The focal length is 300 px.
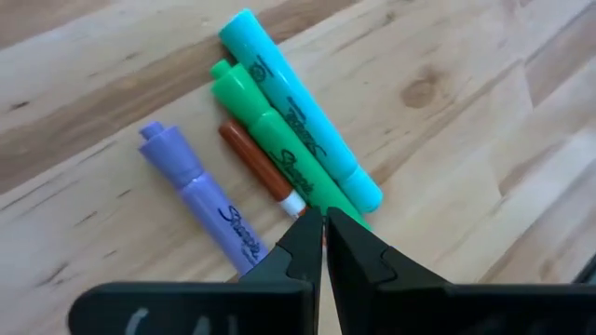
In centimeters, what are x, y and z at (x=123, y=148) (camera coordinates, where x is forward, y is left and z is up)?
(12.9, 7.6, 0.9)

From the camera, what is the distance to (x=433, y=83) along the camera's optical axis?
196mm

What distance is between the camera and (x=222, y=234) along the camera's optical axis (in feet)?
0.45

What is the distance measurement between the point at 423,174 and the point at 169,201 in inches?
6.11

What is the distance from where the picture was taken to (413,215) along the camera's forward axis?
20.1 centimetres

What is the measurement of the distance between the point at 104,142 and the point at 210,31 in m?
0.07

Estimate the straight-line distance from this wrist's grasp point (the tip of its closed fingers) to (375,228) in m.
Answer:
0.09

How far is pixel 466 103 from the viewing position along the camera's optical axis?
8.26 inches

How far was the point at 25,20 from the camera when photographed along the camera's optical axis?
0.11 meters

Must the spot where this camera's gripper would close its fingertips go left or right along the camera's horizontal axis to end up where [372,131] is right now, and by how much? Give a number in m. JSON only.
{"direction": "right", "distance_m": 0.033}

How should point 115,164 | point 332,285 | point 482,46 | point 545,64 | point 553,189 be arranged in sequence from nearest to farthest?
1. point 332,285
2. point 115,164
3. point 482,46
4. point 545,64
5. point 553,189

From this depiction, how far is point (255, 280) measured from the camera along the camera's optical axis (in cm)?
5.7

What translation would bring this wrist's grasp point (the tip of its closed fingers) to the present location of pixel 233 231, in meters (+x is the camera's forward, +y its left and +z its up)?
(0.027, 0.040, -0.008)

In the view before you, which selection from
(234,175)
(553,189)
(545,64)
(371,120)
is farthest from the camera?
(553,189)

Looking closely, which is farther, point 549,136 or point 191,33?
point 549,136

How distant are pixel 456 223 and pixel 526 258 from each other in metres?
0.10

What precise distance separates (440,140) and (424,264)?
8.7cm

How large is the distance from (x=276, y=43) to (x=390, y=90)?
76 millimetres

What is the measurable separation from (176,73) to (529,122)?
26.4 cm

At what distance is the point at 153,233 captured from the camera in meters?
0.14

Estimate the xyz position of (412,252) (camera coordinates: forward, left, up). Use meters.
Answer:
(0.203, -0.076, -0.056)

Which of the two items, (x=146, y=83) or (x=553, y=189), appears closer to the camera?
(x=146, y=83)

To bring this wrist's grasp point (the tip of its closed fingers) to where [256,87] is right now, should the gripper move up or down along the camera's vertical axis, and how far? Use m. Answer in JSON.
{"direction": "up", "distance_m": 0.056}

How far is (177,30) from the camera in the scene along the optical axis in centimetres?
13.2

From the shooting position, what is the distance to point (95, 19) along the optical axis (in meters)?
0.12

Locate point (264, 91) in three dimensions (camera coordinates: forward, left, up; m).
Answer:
(0.137, 0.016, 0.036)

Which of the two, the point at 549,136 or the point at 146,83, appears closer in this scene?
the point at 146,83
